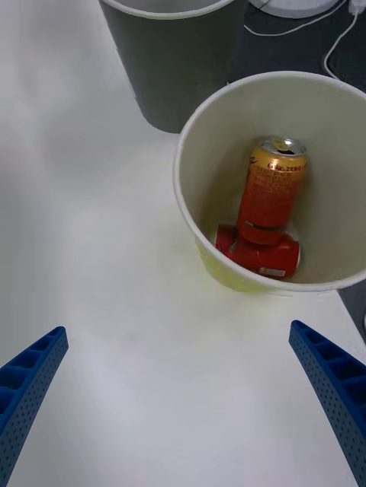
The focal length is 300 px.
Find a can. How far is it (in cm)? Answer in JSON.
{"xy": [274, 176], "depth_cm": 33.2}
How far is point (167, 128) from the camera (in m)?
0.551
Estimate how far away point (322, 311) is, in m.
0.456
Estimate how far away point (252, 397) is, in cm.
42.5
